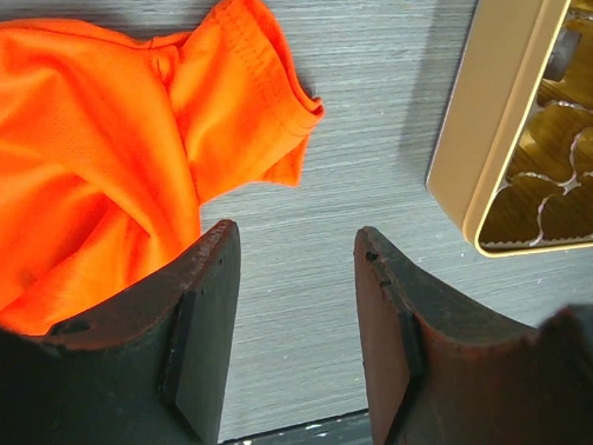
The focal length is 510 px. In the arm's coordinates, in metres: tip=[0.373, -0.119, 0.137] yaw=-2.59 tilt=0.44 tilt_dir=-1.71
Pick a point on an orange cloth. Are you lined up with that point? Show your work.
Orange cloth: at (18, 163)
Spot straight below the gripper: (234, 102)
Error right in the picture ≈ -0.096 m
Error up in the picture ≈ -0.019 m
Picture right, in the arm's axes = (cos(yaw), sin(yaw)) = (cos(-2.59), sin(-2.59)) = (-0.852, -0.524)
Picture up, in the arm's axes = (-sin(yaw), cos(yaw)) = (0.524, -0.852)
Move = error right · picture right + error up · picture up = -0.096 · (-0.852, -0.524) + (-0.019) · (0.524, -0.852) = (0.072, 0.066) m
Goal = tip + move = (0.373, -0.119) + (0.072, 0.066) = (0.445, -0.053) m
Distance to move = √(0.072² + 0.066²) = 0.098 m
Lined up (within 0.02 m)? 0.098 ≥ 0.02, so no
